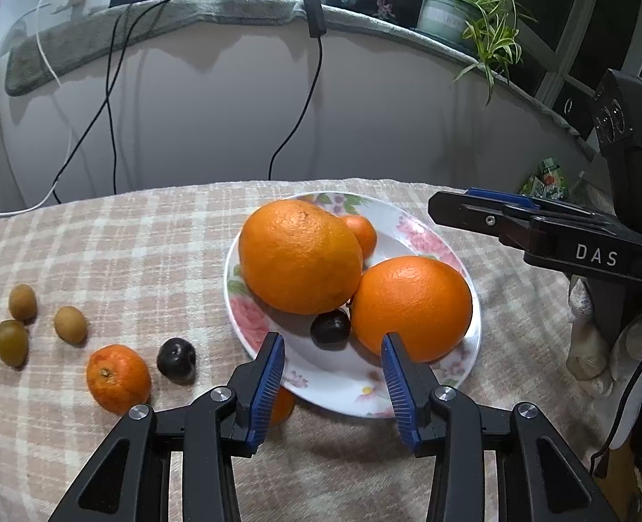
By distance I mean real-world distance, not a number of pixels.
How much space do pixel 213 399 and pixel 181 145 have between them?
0.393 m

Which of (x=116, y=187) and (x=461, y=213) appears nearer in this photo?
(x=461, y=213)

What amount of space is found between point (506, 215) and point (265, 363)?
122 millimetres

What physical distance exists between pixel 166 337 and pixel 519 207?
0.210m

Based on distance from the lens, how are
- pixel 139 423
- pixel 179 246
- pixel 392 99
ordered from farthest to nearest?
pixel 392 99 > pixel 179 246 > pixel 139 423

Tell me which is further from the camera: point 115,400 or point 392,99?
point 392,99

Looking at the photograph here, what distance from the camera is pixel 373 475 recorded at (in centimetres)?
12.4

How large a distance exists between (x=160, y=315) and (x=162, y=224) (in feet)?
0.295

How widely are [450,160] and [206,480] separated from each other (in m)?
0.636

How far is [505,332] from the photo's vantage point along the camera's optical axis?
212 mm

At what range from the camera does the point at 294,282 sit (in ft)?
0.439

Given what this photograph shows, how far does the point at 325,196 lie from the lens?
0.759ft

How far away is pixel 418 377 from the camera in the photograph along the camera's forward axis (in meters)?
0.085

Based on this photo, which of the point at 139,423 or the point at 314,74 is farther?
the point at 314,74

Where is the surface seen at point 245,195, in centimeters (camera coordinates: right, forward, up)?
(-7.4, 26.4, 6.3)

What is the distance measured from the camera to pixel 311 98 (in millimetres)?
367

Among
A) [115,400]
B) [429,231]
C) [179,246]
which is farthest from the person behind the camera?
[429,231]

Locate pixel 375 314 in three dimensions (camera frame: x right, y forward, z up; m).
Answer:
(0.029, 0.146, -0.028)

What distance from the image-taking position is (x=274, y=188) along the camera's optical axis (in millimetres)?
280

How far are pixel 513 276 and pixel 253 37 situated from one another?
430mm

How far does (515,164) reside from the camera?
23.53 inches

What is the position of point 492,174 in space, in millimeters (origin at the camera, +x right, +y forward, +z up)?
(435, 608, 224)

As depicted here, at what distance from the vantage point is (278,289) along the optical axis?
0.137 meters
